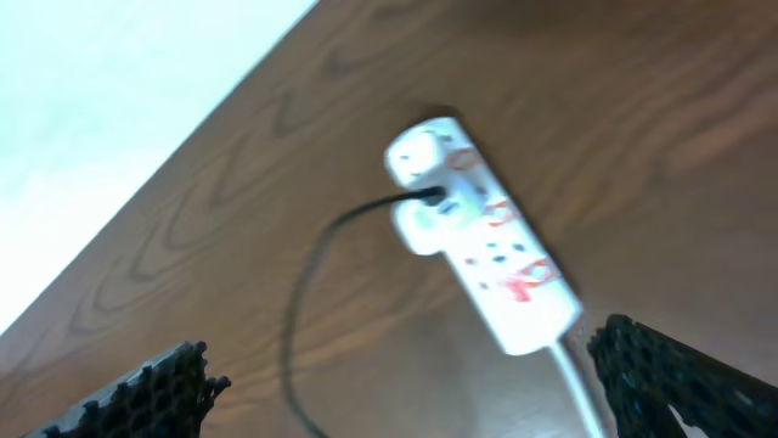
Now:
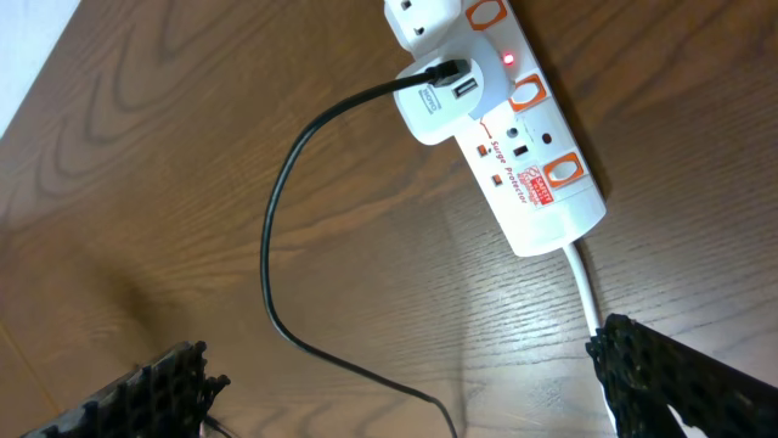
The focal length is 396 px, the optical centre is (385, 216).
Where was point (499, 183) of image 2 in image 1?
[486, 287]
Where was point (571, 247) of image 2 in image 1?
[559, 344]
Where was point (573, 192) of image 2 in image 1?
[549, 291]
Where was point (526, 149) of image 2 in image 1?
[505, 257]
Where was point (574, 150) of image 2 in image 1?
[545, 256]
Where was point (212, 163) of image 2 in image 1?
[240, 291]
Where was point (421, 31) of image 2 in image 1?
[417, 174]
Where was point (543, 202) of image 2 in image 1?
[526, 301]
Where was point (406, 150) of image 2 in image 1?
[407, 270]
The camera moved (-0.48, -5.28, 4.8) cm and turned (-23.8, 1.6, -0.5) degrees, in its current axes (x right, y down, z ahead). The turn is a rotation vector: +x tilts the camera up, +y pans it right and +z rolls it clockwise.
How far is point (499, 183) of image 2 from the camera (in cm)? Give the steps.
In image 1: (486, 287)
Lens distortion: small
Corrected for the turn = (486, 287) rotated by (23.8, -1.6, 0.5) degrees = (475, 121)
Shift in y = 121 - 183 = -62 px
Pixels from centre = 121 - 216 = -95 px
Depth = (focal length · move down - pixels from centre · move ahead) / shift = (396 · (-5.28) - (-95) · 4.8) / (-62) = (-2090.88 - (-456)) / (-62) = -1634.88 / (-62) = 26.4 cm
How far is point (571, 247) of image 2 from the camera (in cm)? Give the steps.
In image 1: (559, 344)
Lens distortion: small
Corrected for the turn = (559, 344) rotated by (23.8, -1.6, 0.5) degrees = (538, 176)
Shift in y = 176 - 247 = -71 px
Pixels from centre = 176 - 216 = -40 px
Depth = (focal length · move down - pixels from centre · move ahead) / shift = (396 · (-5.28) - (-40) · 4.8) / (-71) = (-2090.88 - (-192)) / (-71) = -1898.88 / (-71) = 26.7 cm
